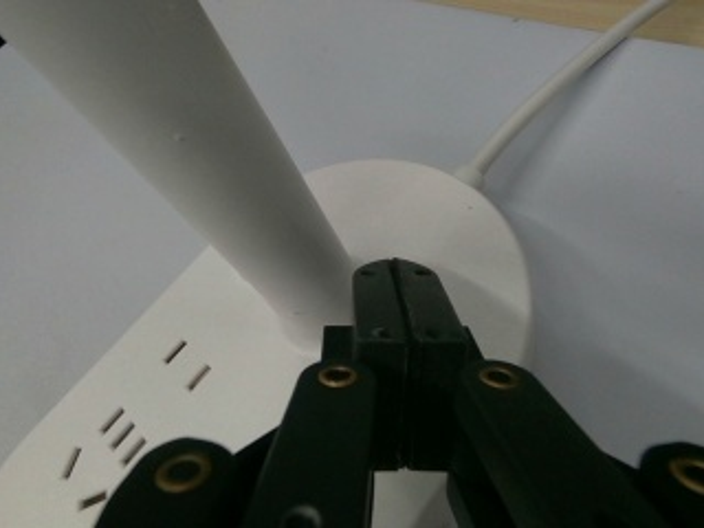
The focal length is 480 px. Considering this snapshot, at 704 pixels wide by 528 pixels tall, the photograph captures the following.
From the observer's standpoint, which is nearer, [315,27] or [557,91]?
[557,91]

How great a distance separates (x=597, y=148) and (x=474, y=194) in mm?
60

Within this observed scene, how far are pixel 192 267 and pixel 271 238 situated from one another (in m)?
0.07

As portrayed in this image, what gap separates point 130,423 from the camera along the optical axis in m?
0.12

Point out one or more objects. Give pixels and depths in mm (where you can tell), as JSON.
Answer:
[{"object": "white cord", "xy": [555, 84]}, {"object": "stem", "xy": [196, 141], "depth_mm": 67}]

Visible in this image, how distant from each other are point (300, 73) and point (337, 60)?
0.064 ft

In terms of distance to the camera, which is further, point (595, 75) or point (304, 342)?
point (595, 75)

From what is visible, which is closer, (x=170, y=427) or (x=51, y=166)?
(x=170, y=427)

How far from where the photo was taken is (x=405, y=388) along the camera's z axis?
0.07m

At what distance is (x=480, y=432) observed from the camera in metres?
0.06

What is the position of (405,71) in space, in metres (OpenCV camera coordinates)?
(0.023, -0.084, 0.209)

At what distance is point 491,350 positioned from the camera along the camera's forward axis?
0.345 feet

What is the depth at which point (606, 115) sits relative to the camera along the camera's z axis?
0.16 meters

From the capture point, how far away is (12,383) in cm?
19.0

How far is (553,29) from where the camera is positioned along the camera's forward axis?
19.3cm

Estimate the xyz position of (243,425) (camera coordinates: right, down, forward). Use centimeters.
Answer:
(-2.6, 3.9, 11.4)

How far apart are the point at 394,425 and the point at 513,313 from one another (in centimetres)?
4.6

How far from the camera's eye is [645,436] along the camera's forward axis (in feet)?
0.37
